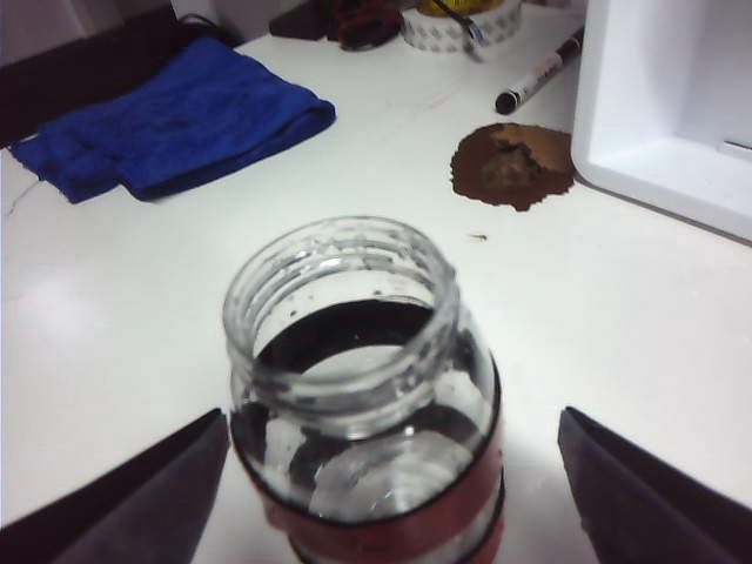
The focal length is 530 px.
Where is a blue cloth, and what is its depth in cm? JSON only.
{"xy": [215, 112], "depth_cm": 43.0}
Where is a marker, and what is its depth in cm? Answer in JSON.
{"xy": [525, 87], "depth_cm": 42.6}
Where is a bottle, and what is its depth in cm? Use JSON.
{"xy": [367, 390], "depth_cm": 10.4}
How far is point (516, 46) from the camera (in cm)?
52.0
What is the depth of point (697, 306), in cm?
26.2
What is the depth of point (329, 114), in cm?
44.0
